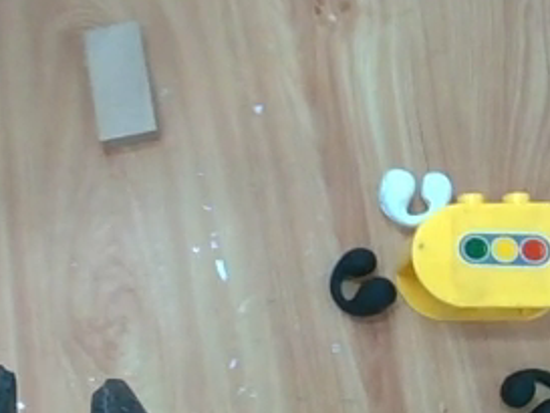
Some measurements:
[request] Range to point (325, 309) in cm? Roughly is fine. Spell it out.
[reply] thirty-five centimetres
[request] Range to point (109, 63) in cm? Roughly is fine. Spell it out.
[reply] thirty-six centimetres
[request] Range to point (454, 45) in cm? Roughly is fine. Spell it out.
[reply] thirty-nine centimetres
